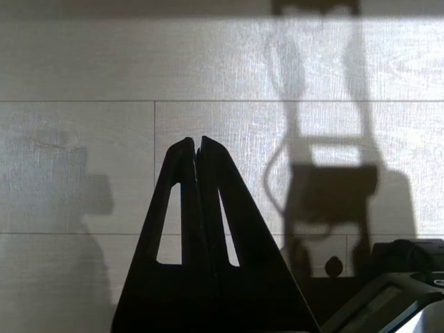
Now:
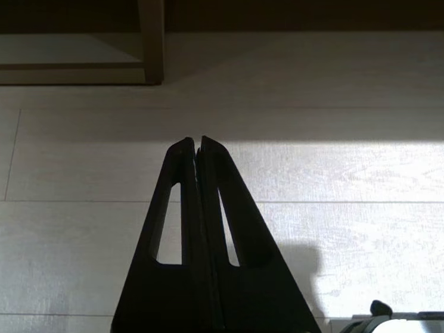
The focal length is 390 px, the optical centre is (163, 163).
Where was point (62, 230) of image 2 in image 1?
[38, 138]
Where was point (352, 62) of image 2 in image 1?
out of view
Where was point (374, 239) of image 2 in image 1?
[413, 147]
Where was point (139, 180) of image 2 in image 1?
[129, 72]
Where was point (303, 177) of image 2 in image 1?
[339, 67]
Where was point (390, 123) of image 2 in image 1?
out of view
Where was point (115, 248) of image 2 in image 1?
[104, 159]
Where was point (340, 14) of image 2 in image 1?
out of view
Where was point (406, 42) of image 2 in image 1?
out of view
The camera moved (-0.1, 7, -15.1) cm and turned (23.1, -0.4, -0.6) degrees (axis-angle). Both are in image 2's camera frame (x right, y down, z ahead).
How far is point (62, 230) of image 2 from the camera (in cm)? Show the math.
Same point in image 1: (38, 138)
Lens distortion: small
With the camera's turn undone = (38, 138) rotated by (-23.1, 0.4, 0.6) degrees = (33, 299)
Disparity in y = 299 - 230 = 69 px
Pixels from centre = 299 - 163 = 136 px
Depth = (focal length * move down - pixels from centre * move ahead) / disparity = (390 * 7 - 136 * (-15.1)) / 69 = (2730 - (-2053.6)) / 69 = 4783.6 / 69 = 69.3 cm
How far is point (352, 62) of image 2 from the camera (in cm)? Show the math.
Same point in image 1: out of view, so can't triangulate
Depth by eye: about 80.6 cm
